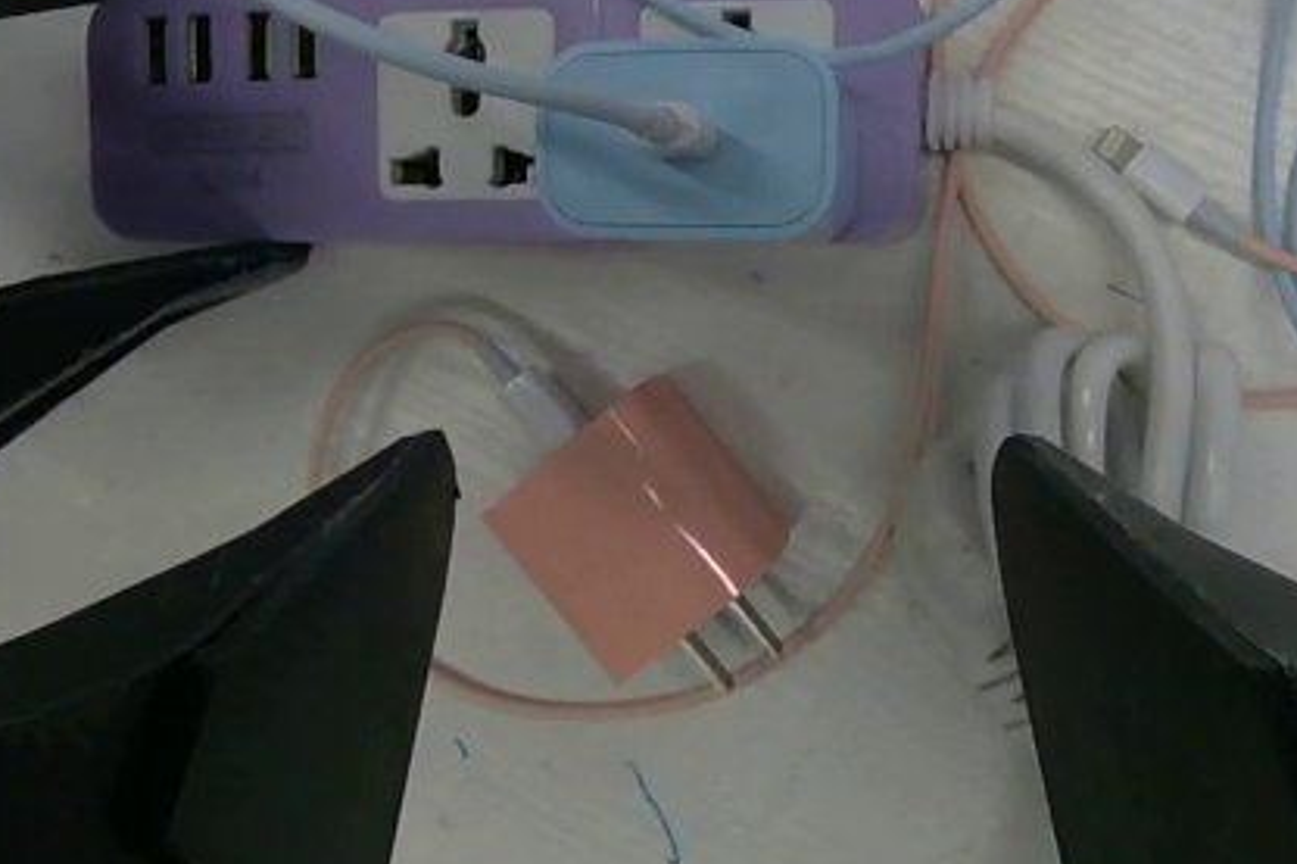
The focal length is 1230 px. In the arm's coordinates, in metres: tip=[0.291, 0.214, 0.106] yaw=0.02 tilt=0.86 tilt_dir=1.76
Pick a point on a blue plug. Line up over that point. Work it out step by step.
Blue plug: pixel (687, 138)
Where the gripper would land: (819, 394)
Gap right in the image ≈ -0.008 m
Gap up in the image ≈ 0.042 m
Image right, in the arm's axes = (cos(yaw), sin(yaw)) = (cos(0.02), sin(0.02)) = (1.000, 0.020)
Image up, in the arm's axes = (-sin(yaw), cos(yaw)) = (-0.020, 1.000)
Move = gap right · image right + gap up · image up = -0.008 · (1.000, 0.020) + 0.042 · (-0.020, 1.000) = (-0.009, 0.042) m
Target = tip + move = (0.291, 0.214) + (-0.009, 0.042) = (0.282, 0.256) m
Distance to move = √((-0.009)² + 0.042²) = 0.043 m
Lined up before moving (within 0.02 m)? 0.043 ≥ 0.02, so no
